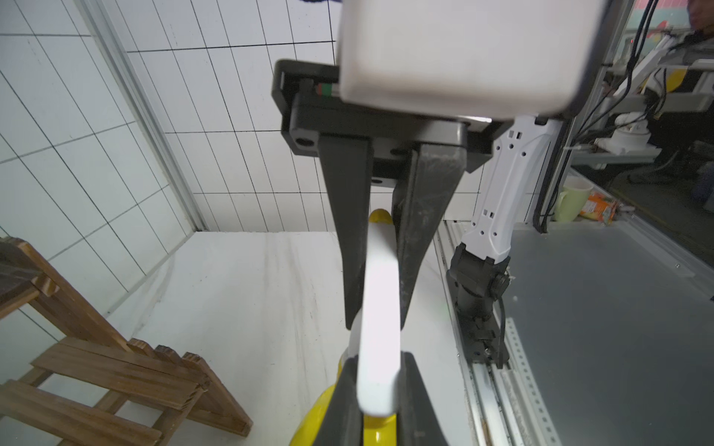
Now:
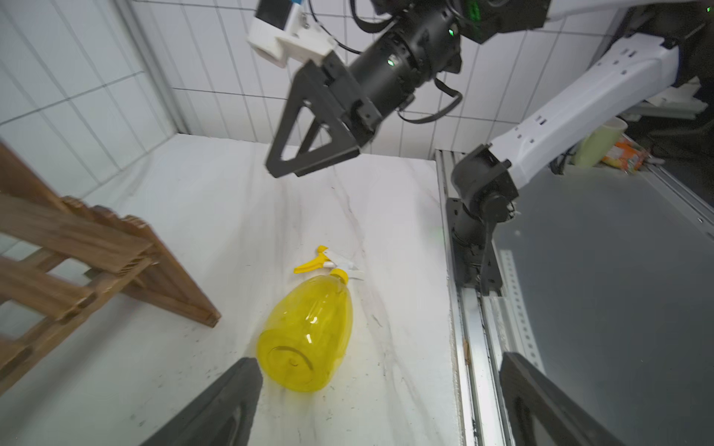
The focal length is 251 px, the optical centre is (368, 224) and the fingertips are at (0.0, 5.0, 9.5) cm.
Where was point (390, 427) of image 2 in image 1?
out of view
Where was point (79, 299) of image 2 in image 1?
[152, 442]
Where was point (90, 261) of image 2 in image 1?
[155, 400]
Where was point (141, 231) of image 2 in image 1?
[198, 366]
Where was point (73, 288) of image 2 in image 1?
[145, 430]
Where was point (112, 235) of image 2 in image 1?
[170, 370]
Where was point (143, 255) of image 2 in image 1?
[198, 387]
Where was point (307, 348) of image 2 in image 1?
out of view
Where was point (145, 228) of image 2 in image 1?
[201, 363]
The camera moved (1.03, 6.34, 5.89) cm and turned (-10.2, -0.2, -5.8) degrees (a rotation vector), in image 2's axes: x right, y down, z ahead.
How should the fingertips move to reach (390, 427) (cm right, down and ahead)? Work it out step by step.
Same point in image 1: out of view, so can't triangulate
Depth ≈ 26.0 cm
Right of the camera ≈ 2.2 cm
Down from the camera ≈ 19.9 cm
Offset = (right, down, depth) − fingertips = (2.2, 19.9, 26.0) − (0.0, 5.0, 9.5) = (2.2, 14.9, 16.5) cm
Between the fingers? no
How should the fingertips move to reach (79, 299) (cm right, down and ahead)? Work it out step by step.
Same point in image 1: (152, 442)
Lens distortion: small
Corrected for the turn = (152, 442) rotated by (10.2, 0.2, 5.8) degrees = (162, 354)
Shift in x = 162 − 79 = 83 px
Pixels from centre = 162 − 368 = -206 px
Depth = (focal length × move right − pixels from centre × move ahead) ÷ shift = (251 × 1.03 − (-206) × 5.89) ÷ 83 = (258.53 − (-1213.34)) ÷ 83 = 1471.87 ÷ 83 = 17.7 cm
Right of the camera ≈ -20.6 cm
Down from the camera ≈ 5.0 cm
Offset = (right, down, depth) − fingertips = (-20.6, 5.0, 17.7) − (0.0, 5.0, 9.5) = (-20.6, 0.0, 8.2) cm
Between the fingers? no
